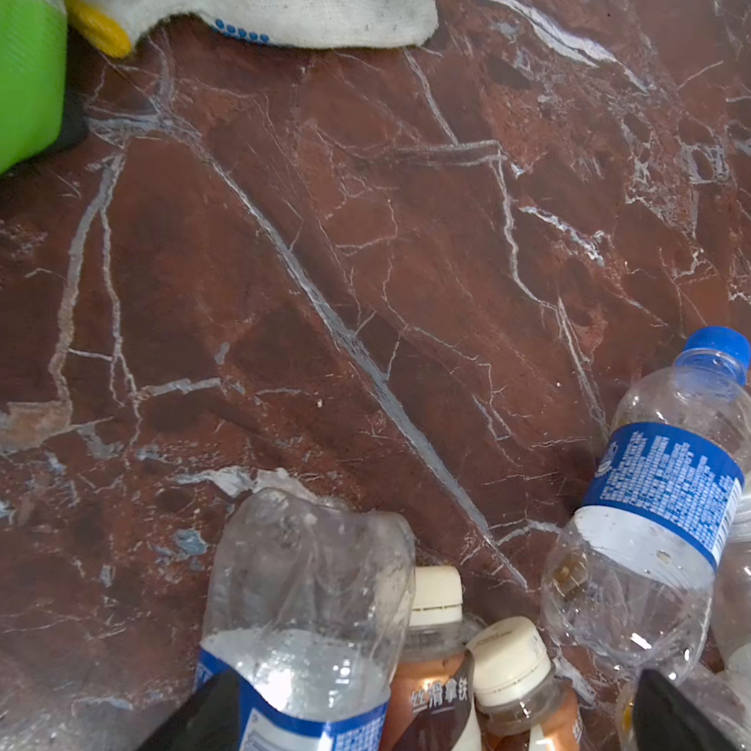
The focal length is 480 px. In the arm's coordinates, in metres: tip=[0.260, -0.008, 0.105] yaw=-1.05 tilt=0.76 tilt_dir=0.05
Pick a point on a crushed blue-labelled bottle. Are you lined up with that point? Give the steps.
Crushed blue-labelled bottle: pixel (300, 631)
Where the gripper would land if lowered vertically: (375, 659)
Error right in the picture ≈ -0.019 m
Error up in the picture ≈ 0.007 m
Picture right, in the arm's axes = (cos(yaw), sin(yaw)) = (cos(-1.05), sin(-1.05)) = (0.498, -0.867)
Picture up, in the arm's axes = (-sin(yaw), cos(yaw)) = (0.867, 0.498)
Move = error right × picture right + error up × picture up = -0.019 × (0.498, -0.867) + 0.007 × (0.867, 0.498) = (-0.003, 0.020) m
Goal = tip + move = (0.260, -0.008) + (-0.003, 0.020) = (0.257, 0.012) m
Length of the move = √((-0.003)² + 0.020²) = 0.02022 m
Lined up (within 0.02 m)? 0.02022 ≥ 0.02, so no
